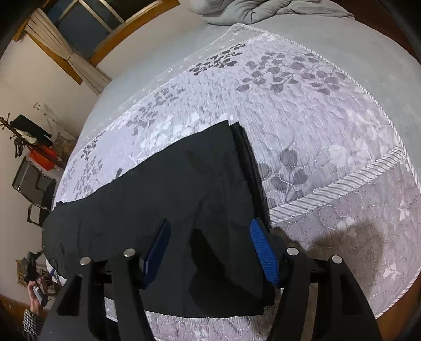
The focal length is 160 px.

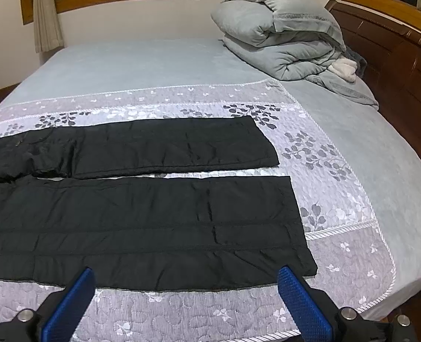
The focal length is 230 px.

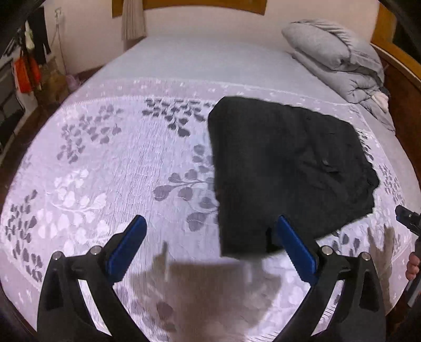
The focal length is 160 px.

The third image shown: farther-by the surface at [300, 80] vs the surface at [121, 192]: 0.397 meters
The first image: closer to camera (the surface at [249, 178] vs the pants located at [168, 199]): the surface at [249, 178]
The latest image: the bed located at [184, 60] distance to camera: 0.569 meters
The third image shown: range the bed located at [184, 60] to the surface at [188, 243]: 0.696 meters
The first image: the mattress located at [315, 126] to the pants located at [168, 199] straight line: 0.194 meters
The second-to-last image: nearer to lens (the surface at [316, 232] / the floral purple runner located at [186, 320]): the floral purple runner located at [186, 320]
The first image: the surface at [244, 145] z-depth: 0.178 meters
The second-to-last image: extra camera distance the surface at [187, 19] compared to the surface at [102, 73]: 0.625 meters
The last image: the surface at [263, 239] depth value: 0.142 meters
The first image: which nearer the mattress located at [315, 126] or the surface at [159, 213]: the mattress located at [315, 126]
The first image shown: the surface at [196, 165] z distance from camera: 0.188 meters
